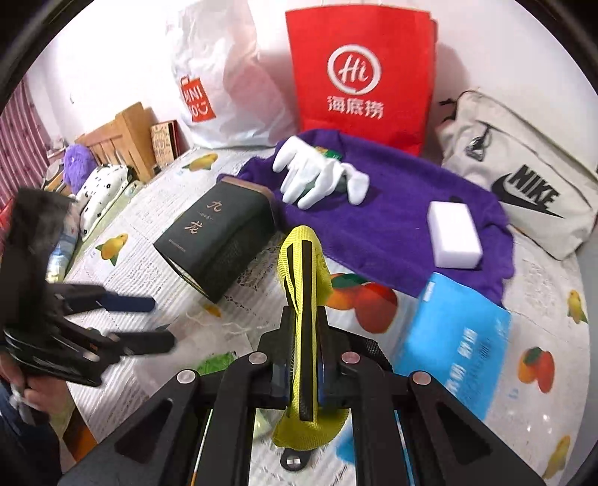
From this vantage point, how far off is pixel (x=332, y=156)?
35.4 cm

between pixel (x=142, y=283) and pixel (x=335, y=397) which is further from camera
Pixel (x=142, y=283)

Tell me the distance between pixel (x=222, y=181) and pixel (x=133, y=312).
17.5 cm

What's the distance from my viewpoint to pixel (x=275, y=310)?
21.6 cm

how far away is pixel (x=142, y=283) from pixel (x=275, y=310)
18.7 cm

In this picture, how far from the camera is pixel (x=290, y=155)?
28.6 cm

